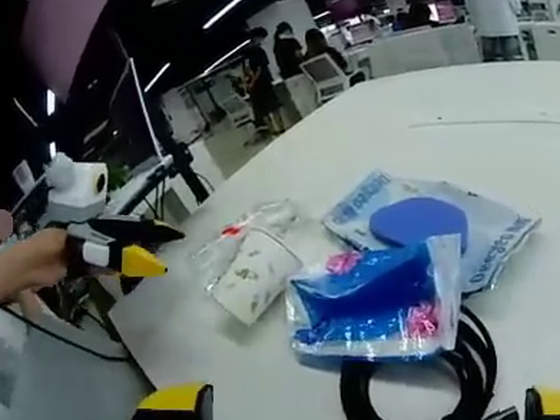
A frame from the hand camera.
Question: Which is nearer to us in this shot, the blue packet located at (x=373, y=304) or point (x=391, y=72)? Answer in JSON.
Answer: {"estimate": "blue packet located at (x=373, y=304)"}

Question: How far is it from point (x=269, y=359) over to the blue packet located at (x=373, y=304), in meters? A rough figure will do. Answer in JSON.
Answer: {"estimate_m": 0.11}

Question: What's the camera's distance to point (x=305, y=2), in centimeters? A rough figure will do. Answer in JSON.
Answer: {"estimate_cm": 481}

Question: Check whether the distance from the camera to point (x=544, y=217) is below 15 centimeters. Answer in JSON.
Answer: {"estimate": false}

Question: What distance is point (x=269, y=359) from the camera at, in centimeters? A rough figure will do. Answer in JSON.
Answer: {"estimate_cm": 25}

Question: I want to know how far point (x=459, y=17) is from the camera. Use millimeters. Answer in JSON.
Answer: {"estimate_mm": 2315}

